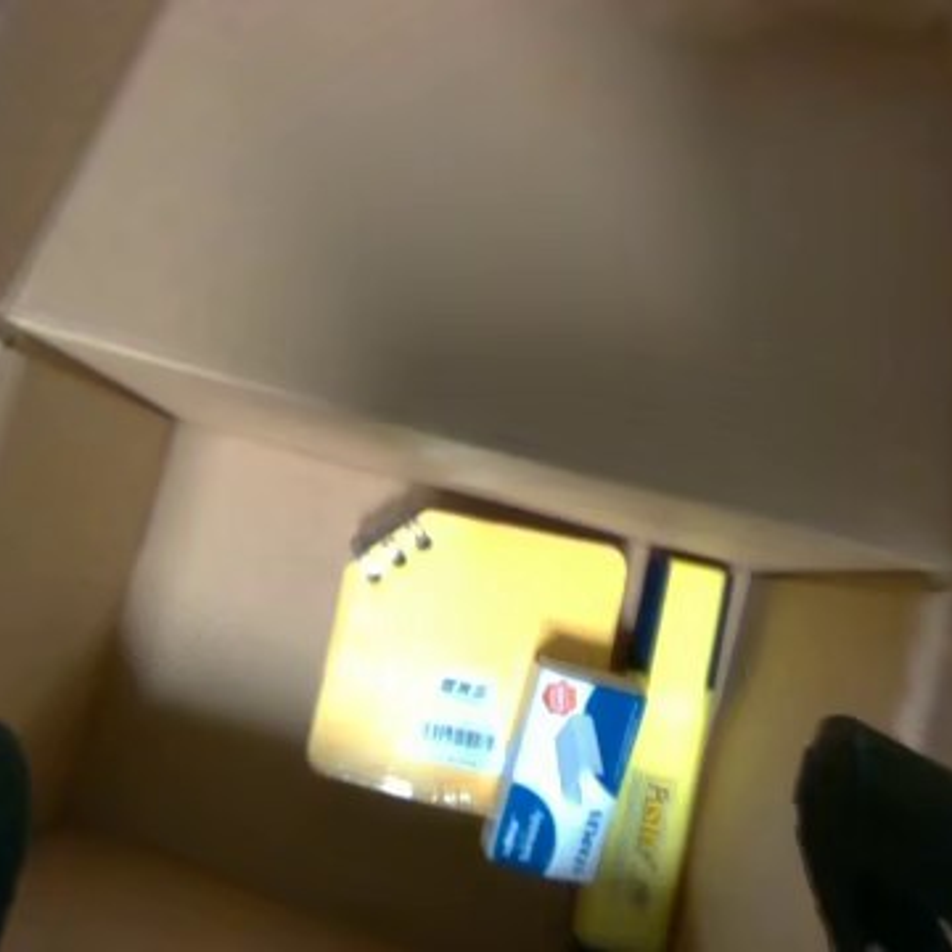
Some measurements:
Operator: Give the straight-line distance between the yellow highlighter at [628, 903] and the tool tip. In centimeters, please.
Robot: Measured from the fingertips, the yellow highlighter at [628, 903] is 17.1 centimetres away.
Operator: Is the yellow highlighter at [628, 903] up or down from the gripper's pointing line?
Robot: For pointing at the yellow highlighter at [628, 903], the required vertical shift in the gripper frame is down.
